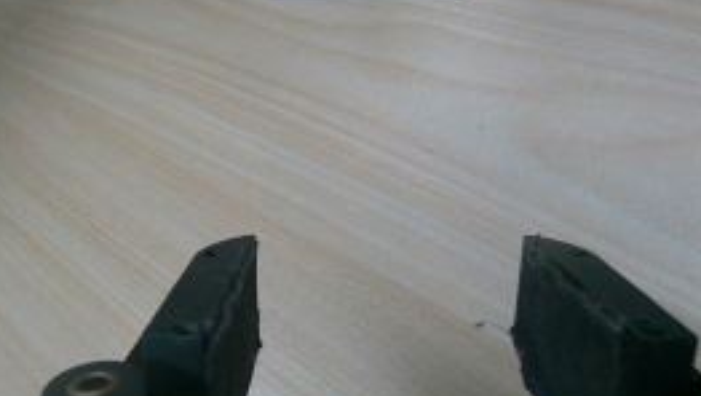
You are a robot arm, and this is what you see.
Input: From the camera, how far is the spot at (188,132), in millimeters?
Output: 215 mm
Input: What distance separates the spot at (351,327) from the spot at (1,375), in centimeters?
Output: 12.9 cm
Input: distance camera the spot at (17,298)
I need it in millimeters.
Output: 207 mm
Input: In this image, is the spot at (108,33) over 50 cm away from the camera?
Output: No
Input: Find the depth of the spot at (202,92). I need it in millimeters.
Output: 221 mm
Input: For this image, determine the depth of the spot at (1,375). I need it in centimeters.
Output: 19.3 cm
